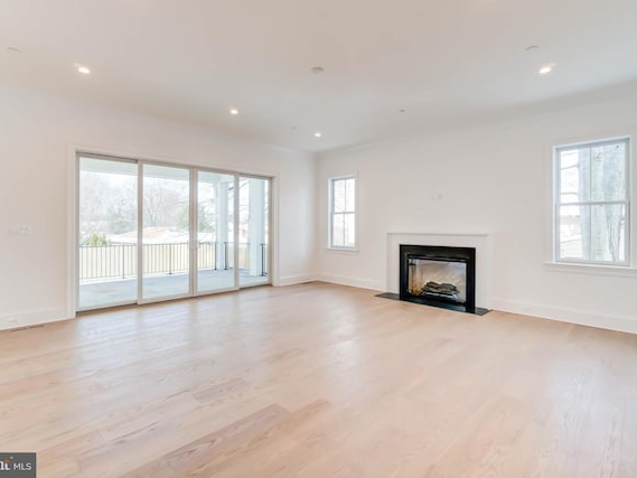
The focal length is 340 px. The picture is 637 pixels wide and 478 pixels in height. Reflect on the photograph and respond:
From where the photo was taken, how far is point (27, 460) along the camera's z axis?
1.77m

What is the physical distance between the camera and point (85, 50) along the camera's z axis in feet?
10.3

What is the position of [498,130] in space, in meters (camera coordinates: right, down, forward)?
(2.72, -1.64, 5.08)

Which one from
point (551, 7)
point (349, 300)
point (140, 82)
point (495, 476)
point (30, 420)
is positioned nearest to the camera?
point (495, 476)

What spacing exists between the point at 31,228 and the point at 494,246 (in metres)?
6.35

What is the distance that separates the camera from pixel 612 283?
4.20m

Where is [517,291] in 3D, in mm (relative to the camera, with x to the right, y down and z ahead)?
(2919, 771, 4943)

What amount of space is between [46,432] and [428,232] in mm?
5339

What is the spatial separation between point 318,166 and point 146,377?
586 centimetres

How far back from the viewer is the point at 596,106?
169 inches

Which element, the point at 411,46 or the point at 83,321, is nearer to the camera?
the point at 411,46

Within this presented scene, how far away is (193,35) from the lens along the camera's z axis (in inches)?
114

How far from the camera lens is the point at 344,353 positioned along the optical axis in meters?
3.32

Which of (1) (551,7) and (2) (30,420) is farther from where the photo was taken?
(1) (551,7)

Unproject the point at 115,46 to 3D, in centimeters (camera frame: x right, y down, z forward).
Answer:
(-186, -176, 307)

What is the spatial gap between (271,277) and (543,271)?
15.7ft

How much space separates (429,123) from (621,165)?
2.47 metres

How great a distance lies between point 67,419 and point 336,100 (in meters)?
4.10

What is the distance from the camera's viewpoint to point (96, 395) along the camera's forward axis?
8.05ft

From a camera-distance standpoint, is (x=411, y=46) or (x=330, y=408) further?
(x=411, y=46)

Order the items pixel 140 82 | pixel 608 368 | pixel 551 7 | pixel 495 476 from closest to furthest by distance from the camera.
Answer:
1. pixel 495 476
2. pixel 551 7
3. pixel 608 368
4. pixel 140 82

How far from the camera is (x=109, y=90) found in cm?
405

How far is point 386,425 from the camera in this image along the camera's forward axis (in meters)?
2.11
